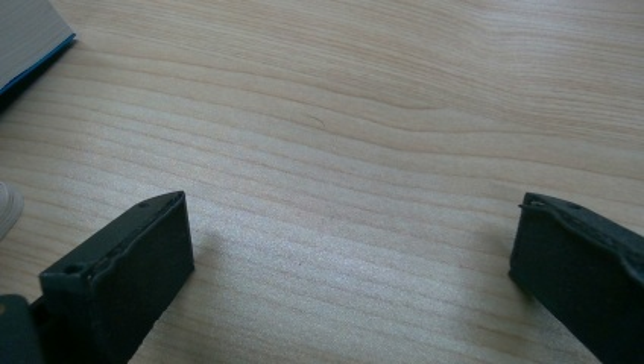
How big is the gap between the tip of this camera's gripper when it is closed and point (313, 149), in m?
0.021

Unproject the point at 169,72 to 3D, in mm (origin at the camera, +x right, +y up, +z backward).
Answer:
(-60, 43, -129)

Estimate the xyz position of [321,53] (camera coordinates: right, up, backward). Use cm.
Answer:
(0.0, 5.2, -13.3)

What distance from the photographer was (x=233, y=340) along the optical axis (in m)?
0.087

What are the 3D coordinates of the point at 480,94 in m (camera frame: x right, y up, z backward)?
(0.060, 0.033, -0.123)

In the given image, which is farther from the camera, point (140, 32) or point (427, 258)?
point (140, 32)

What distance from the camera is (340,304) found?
0.297 feet

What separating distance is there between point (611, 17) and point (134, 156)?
0.660 ft

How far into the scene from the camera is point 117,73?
0.423ft

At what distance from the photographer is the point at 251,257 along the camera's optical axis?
0.096 meters

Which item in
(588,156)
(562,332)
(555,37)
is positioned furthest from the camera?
(555,37)

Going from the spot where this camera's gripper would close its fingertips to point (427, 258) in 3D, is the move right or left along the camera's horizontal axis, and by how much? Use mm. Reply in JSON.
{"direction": "right", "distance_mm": 22}

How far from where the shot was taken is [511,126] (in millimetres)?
117

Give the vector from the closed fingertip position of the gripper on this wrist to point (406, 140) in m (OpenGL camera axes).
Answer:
(0.021, 0.021, -0.002)

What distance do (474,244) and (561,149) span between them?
0.050m

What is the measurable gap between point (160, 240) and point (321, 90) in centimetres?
8.0

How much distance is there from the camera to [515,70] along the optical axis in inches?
5.06

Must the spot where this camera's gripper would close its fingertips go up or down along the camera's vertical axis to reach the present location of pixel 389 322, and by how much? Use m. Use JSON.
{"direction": "down", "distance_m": 0.031}

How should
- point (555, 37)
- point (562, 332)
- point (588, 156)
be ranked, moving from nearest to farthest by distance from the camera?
point (562, 332) → point (588, 156) → point (555, 37)

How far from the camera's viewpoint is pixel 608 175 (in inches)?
4.24

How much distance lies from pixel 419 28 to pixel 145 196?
125mm

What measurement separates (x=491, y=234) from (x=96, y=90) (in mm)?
149

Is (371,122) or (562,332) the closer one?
(562,332)

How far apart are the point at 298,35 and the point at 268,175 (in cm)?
6.6

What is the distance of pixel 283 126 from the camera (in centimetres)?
11.7

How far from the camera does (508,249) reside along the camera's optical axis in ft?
0.318
